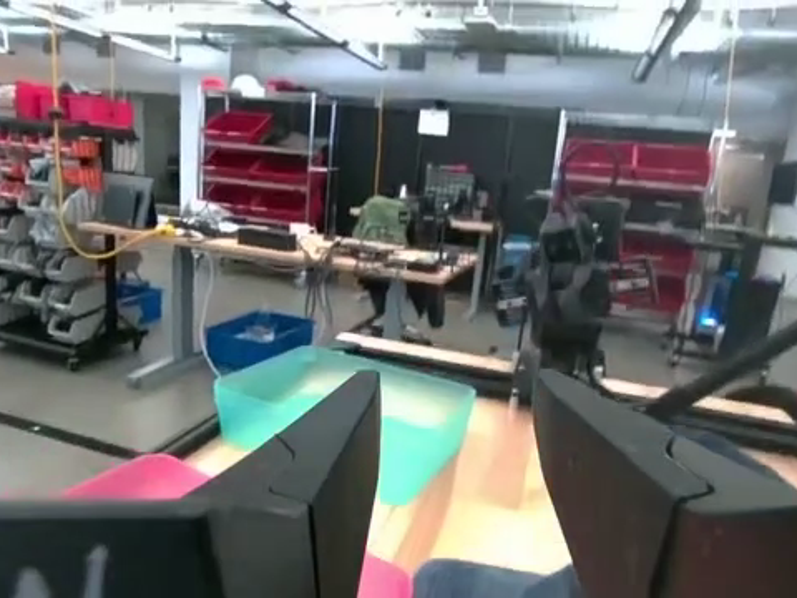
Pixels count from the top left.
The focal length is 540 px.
Operator: The teal bin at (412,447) relative to the end effector axis, up/down, as seen from the wrist camera (inches)? Digits only. Use signs: + is up.
Robot: -10.4
Operator: What's the distance from my viewpoint to the teal bin (inches)? Digits only.
Robot: 21.3
Operator: Operator check: the teal bin left or right of TCP?
Robot: left
